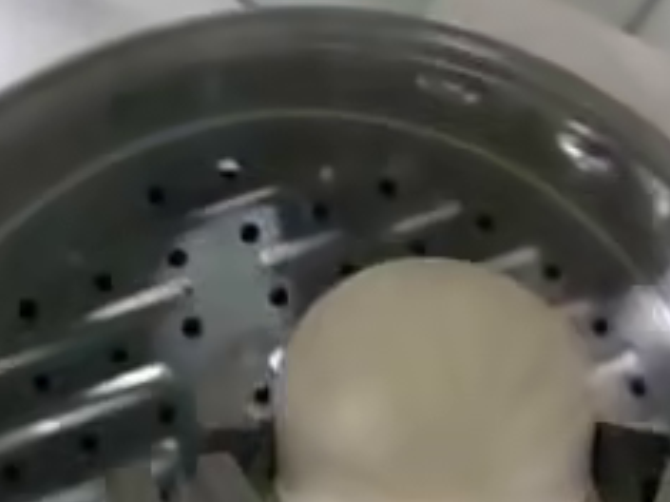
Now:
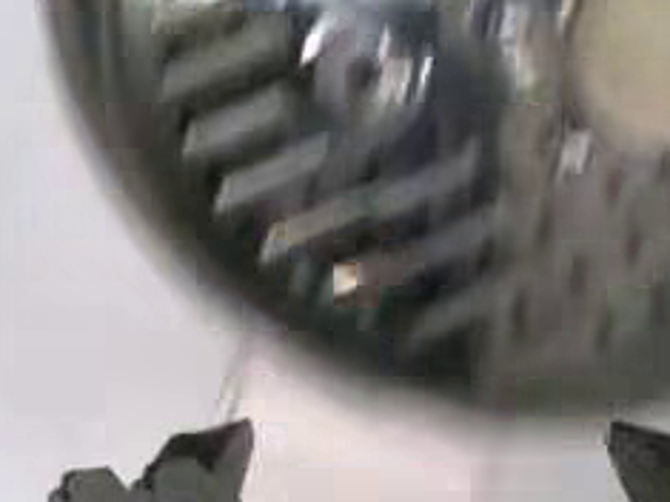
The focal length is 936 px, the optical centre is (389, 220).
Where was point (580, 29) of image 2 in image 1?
out of view
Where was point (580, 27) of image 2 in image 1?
out of view
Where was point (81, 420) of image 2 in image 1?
out of view
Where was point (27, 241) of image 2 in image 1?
out of view
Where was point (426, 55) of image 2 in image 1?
out of view
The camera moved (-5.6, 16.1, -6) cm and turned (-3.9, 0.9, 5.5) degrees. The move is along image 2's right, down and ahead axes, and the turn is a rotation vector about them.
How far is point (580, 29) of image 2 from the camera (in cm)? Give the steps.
In image 1: out of view, so can't triangulate
Depth by eye ≈ 34.8 cm
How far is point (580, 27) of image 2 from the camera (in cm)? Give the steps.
In image 1: out of view, so can't triangulate
Depth by eye ≈ 34.9 cm
